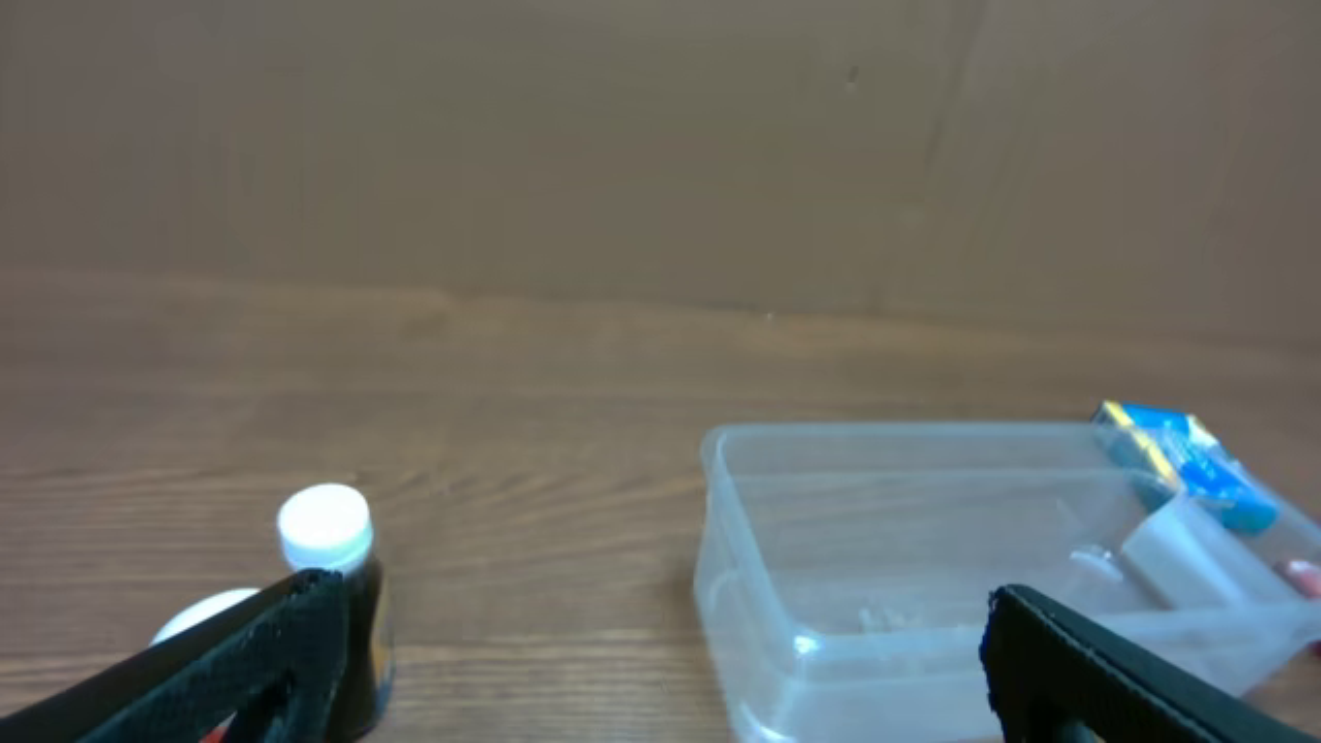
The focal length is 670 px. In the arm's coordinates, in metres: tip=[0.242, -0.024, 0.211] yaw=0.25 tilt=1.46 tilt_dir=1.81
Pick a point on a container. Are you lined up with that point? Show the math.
Container: pixel (878, 519)
Going straight down, the gripper lands: below the picture
Gap right in the picture ≈ 0.159 m
Gap up in the picture ≈ 0.225 m
Picture right, in the arm's axes = (cos(yaw), sin(yaw)) = (cos(0.25), sin(0.25)) = (0.969, 0.247)
Picture up, in the arm's axes = (-sin(yaw), cos(yaw)) = (-0.247, 0.969)
Move = gap right × picture right + gap up × picture up = 0.159 × (0.969, 0.247) + 0.225 × (-0.247, 0.969) = (0.098, 0.257) m
Target = tip + move = (0.242, -0.024) + (0.098, 0.257) = (0.340, 0.233) m
Distance to move = √(0.098² + 0.257²) = 0.275 m
Lined up (within 0.02 m)? 0.275 ≥ 0.02, so no
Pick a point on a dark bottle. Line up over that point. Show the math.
Dark bottle: pixel (323, 523)
Going straight down, the gripper lands: below the picture
Gap right in the picture ≈ -0.102 m
Gap up in the picture ≈ 0.106 m
Picture right, in the arm's axes = (cos(yaw), sin(yaw)) = (cos(0.25), sin(0.25)) = (0.969, 0.247)
Picture up, in the arm's axes = (-sin(yaw), cos(yaw)) = (-0.247, 0.969)
Move = gap right × picture right + gap up × picture up = -0.102 × (0.969, 0.247) + 0.106 × (-0.247, 0.969) = (-0.125, 0.078) m
Target = tip + move = (0.242, -0.024) + (-0.125, 0.078) = (0.117, 0.054) m
Distance to move = √((-0.125)² + 0.078²) = 0.147 m
Lined up before the move (within 0.02 m)? 0.147 ≥ 0.02, so no
